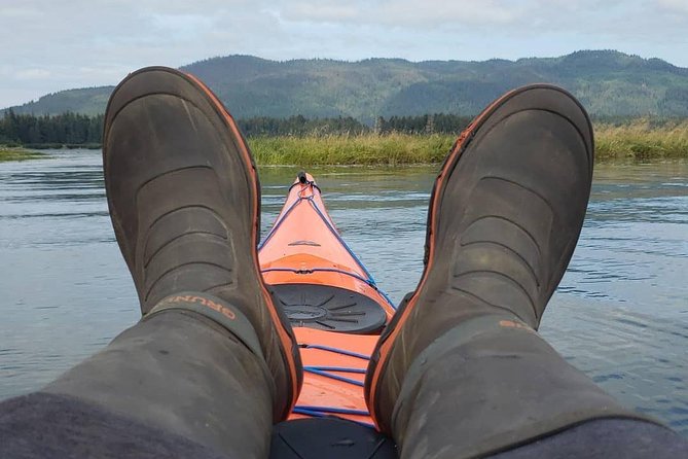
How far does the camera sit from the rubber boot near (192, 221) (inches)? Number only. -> 37.1
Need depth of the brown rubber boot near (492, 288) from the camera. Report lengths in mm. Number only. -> 854
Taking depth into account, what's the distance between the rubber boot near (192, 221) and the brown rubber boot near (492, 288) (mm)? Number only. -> 246
